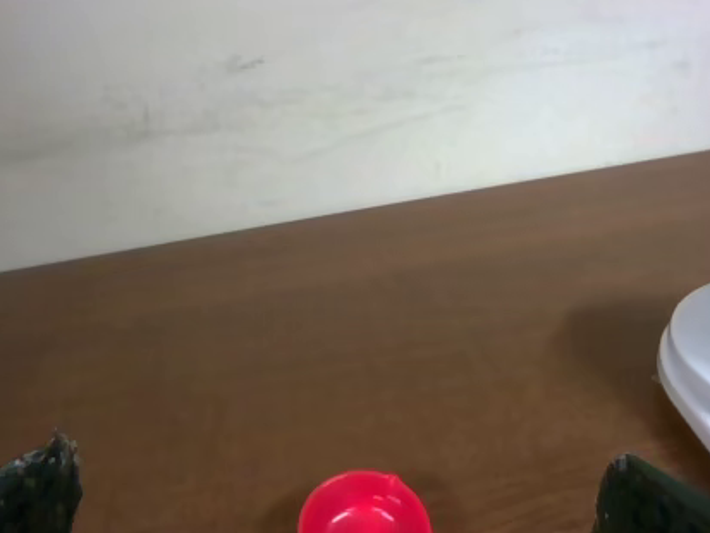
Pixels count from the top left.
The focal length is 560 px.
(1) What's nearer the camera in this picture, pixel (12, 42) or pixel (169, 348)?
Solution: pixel (169, 348)
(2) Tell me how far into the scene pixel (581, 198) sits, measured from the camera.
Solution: 22.6 inches
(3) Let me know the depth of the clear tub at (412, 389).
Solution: I'd need a view that shows the clear tub, and this one doesn't.
